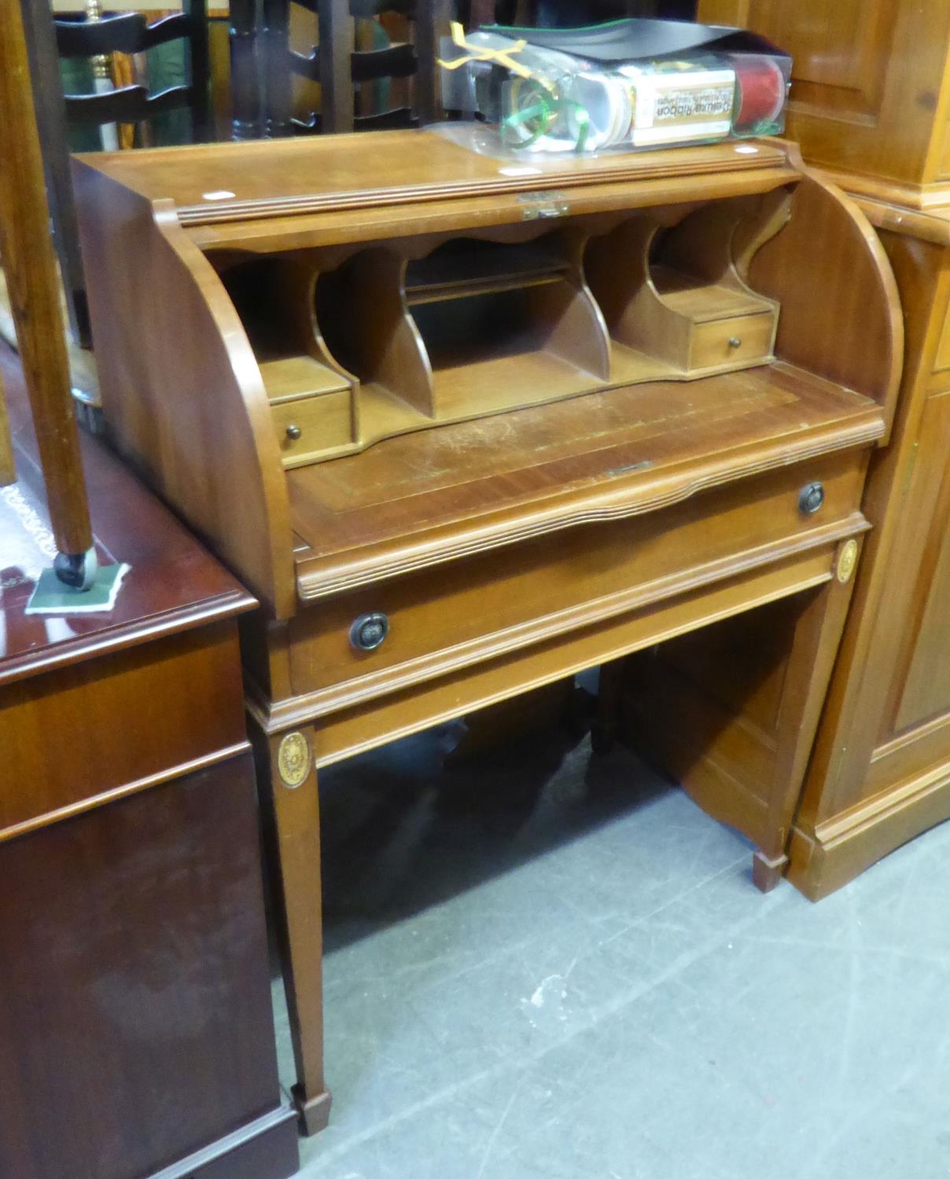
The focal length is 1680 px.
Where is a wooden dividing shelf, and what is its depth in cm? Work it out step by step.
Location: (480, 270)
Edges: (406, 280), (567, 259)
Size in pixels = sqrt((567 - 406)^2 + (280 - 259)^2) = 162 px
Physical size ≈ 19.3 cm
Distance from the camera = focal length * physical size / size in pixels = 1680 * 19.3 / 162 = 200.1 cm
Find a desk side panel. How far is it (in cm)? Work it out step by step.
Location: (185, 382)
Edges: (79, 163), (281, 612)
Size in pixels = sqrt((281 - 79)^2 + (612 - 163)^2) = 492 px
Physical size ≈ 49.9 cm
Distance from the camera = focal length * physical size / size in pixels = 1680 * 49.9 / 492 = 170.4 cm
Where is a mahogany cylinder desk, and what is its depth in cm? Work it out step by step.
Location: (494, 429)
Edges: (111, 422), (883, 436)
Size in pixels = sqrt((883 - 111)^2 + (436 - 422)^2) = 772 px
Physical size ≈ 86.7 cm
Distance from the camera = focal length * physical size / size in pixels = 1680 * 86.7 / 772 = 188.7 cm
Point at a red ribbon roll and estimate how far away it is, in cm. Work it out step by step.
Location: (758, 89)
Edges: (758, 56), (758, 122)
Size in pixels = 122 - 56 = 66 px
Physical size ≈ 8.0 cm
Distance from the camera = focal length * physical size / size in pixels = 1680 * 8.0 / 66 = 203.6 cm
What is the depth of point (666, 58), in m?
2.005
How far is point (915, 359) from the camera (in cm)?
204.0
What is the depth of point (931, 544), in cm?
223.6
